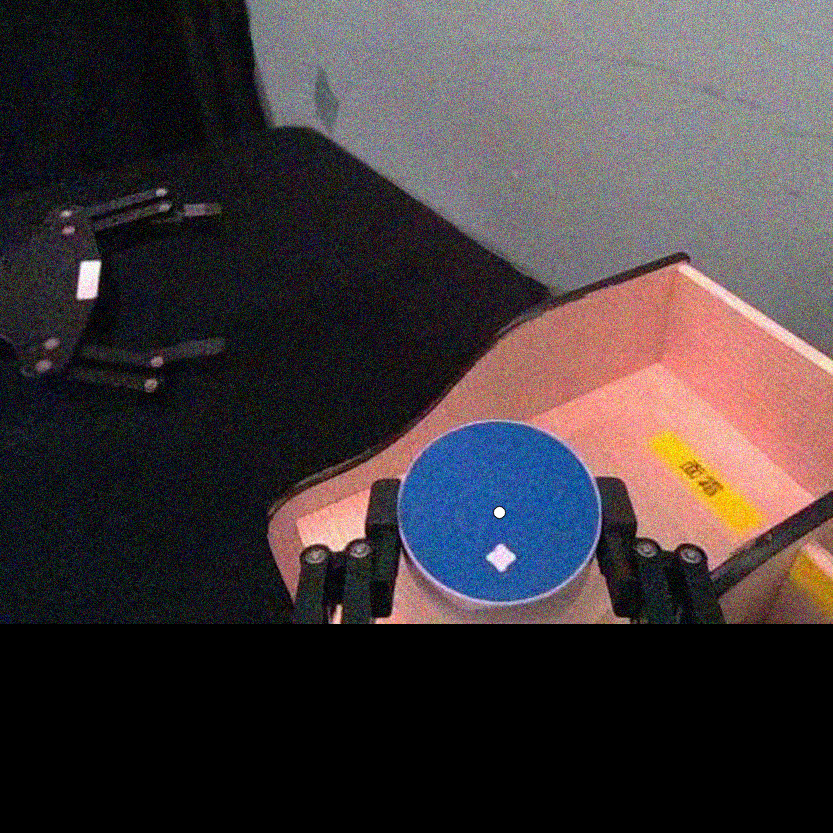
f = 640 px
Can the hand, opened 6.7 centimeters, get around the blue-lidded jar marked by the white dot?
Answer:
yes
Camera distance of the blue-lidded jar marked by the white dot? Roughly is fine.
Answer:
14 centimeters
